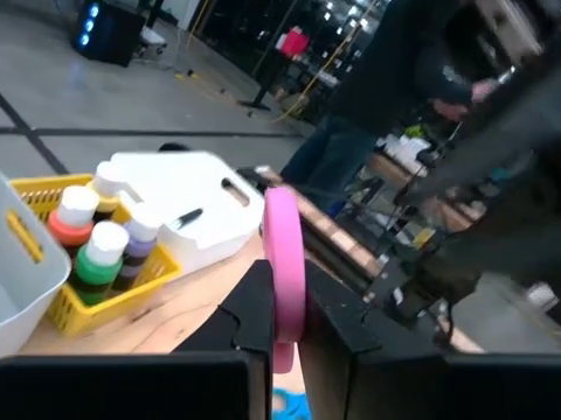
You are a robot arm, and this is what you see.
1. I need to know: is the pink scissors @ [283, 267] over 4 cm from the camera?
Yes.
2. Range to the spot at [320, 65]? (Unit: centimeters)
438 cm.
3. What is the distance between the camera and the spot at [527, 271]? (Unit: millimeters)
124 mm.
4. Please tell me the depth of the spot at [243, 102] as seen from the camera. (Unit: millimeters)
4749 mm.
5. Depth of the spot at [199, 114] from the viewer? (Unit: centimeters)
357 cm.
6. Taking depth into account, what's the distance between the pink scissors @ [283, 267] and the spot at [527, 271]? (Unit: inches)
3 in.
